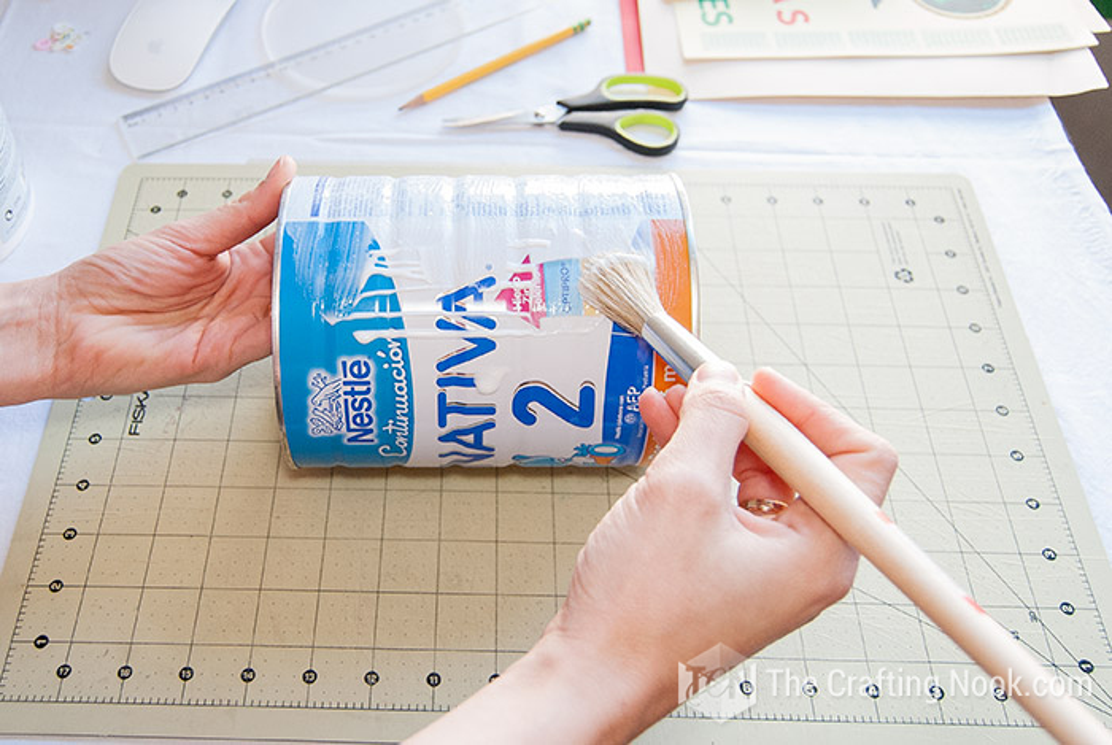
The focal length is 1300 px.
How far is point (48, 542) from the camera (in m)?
0.611
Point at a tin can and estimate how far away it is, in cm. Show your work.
Location: (469, 318)
Opposite edges: (275, 337), (691, 296)
Apparent size = sqrt((691 - 275)^2 + (337 - 296)^2) = 418 px
Real size: about 18.3 cm
Distance from the camera = focal length * real size / apparent size = 1300 * 18.3 / 418 = 56.9 cm
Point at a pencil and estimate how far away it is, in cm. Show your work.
Location: (494, 65)
Opposite edges: (399, 110), (590, 21)
Apparent size = sqrt((590 - 399)^2 + (110 - 21)^2) = 211 px
Real size: about 12.4 cm
Distance from the camera = focal length * real size / apparent size = 1300 * 12.4 / 211 = 76.4 cm
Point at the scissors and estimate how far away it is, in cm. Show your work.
Location: (609, 111)
Opposite edges: (444, 121), (685, 102)
Apparent size = sqrt((685 - 444)^2 + (121 - 102)^2) = 242 px
Real size: about 14.0 cm
Distance from the camera = focal length * real size / apparent size = 1300 * 14.0 / 242 = 75.2 cm
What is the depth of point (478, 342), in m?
0.562
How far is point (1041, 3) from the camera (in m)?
0.795
